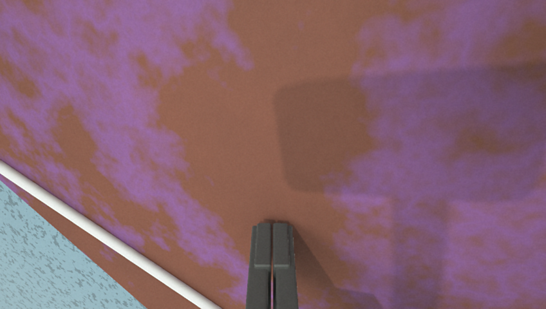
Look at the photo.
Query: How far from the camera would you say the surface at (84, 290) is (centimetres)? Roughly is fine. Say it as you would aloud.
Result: twenty-one centimetres
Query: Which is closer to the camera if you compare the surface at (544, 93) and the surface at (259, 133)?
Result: the surface at (544, 93)
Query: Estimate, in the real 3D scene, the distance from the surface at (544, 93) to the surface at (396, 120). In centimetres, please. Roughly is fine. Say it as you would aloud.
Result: three centimetres
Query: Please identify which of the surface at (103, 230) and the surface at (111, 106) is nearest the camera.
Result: the surface at (111, 106)
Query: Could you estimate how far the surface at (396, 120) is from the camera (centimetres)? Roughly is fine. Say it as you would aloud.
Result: eight centimetres
